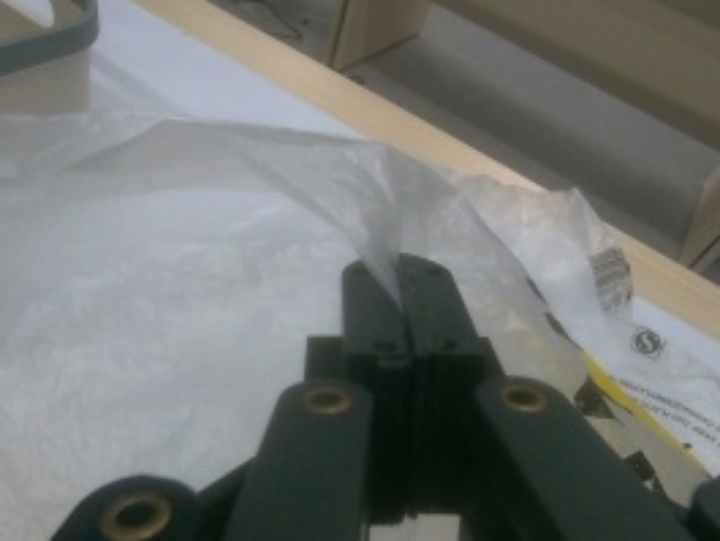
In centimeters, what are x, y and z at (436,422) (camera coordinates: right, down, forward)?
(1.0, 2.0, 7.9)

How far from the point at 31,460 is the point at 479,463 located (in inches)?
8.62

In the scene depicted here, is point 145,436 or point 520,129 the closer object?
point 145,436

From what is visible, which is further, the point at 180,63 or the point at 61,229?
the point at 180,63

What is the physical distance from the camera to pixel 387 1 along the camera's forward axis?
1856mm

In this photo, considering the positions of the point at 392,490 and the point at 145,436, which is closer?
the point at 392,490

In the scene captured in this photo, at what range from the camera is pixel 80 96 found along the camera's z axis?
320 mm

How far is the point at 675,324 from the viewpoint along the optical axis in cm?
39.7

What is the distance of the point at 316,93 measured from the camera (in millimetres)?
508

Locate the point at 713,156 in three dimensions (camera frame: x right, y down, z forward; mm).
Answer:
(1293, -420, 2197)

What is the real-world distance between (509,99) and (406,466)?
215.3cm

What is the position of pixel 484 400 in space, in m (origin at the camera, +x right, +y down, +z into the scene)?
(0.015, 0.015, 0.070)

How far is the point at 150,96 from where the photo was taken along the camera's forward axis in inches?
16.46

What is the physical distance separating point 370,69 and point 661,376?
1.883 metres

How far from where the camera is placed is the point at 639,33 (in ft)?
4.551

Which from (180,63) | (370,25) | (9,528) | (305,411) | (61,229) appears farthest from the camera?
(370,25)

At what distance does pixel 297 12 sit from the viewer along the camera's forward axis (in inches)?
81.48

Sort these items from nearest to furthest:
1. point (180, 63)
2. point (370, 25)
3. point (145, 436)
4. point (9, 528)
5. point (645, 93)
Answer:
point (9, 528), point (145, 436), point (180, 63), point (645, 93), point (370, 25)

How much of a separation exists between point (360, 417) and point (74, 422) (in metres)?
0.214

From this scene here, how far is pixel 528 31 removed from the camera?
1519mm

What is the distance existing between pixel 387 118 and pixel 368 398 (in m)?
0.465

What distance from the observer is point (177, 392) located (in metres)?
0.258

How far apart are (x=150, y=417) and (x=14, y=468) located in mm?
53
